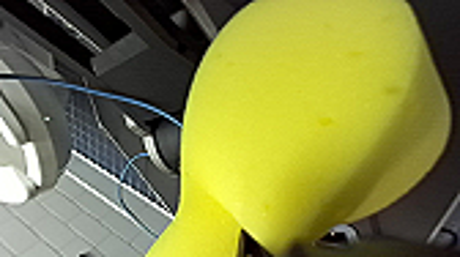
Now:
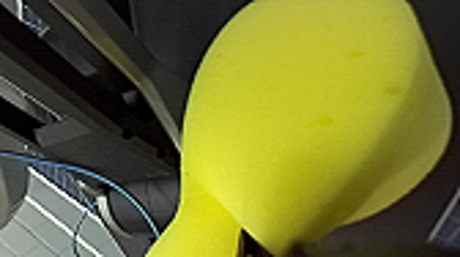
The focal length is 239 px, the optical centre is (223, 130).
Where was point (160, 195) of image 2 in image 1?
hidden
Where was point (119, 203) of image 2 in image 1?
[165, 141]
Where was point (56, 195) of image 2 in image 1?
[90, 169]
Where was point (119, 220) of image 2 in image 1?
[165, 157]
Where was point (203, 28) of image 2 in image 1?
out of view
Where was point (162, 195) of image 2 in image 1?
hidden
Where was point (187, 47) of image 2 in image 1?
out of view
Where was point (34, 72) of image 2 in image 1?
out of view
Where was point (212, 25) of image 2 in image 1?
out of view
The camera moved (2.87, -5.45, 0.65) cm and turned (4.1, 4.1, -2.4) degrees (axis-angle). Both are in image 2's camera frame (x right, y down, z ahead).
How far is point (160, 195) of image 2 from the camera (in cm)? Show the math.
Match in image 1: hidden, so can't triangulate
Estimated depth ~ 23.9 cm
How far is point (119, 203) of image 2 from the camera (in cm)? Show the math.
Match in image 1: (165, 141)
Lens distortion: small
Without the rotation = (165, 141) rotated by (-4.1, -4.1, 2.4) degrees = (145, 156)
Disparity in y = 156 - 203 = -47 px
Pixels from centre = 156 - 130 = 26 px
Depth = (focal length * move down - pixels from centre * move ahead) / disparity = (239 * (-5.45) - 26 * 0.65) / (-47) = (-1302.55 - 16.9) / (-47) = -1319.45 / (-47) = 28.1 cm
